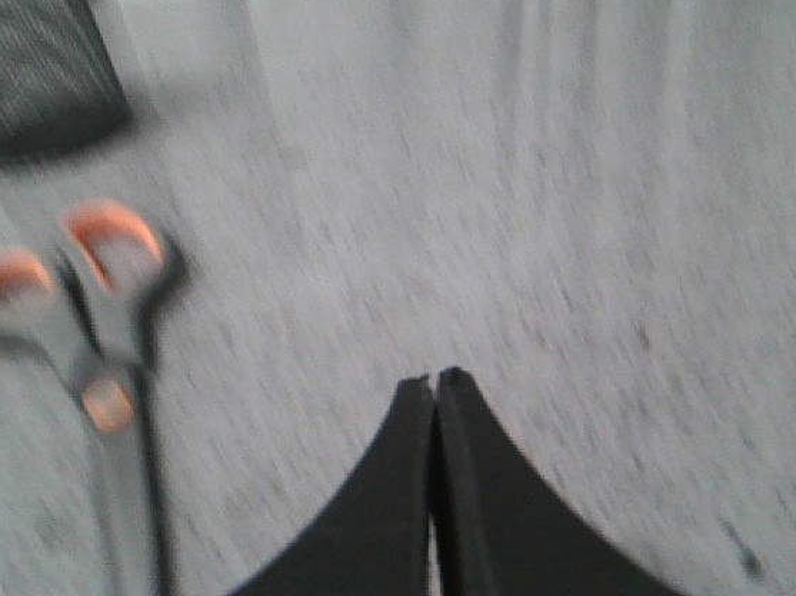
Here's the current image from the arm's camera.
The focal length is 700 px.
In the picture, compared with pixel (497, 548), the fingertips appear higher.
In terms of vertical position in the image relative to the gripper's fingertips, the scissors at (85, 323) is further up.
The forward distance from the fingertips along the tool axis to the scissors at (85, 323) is 4 inches.
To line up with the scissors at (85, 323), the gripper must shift left.
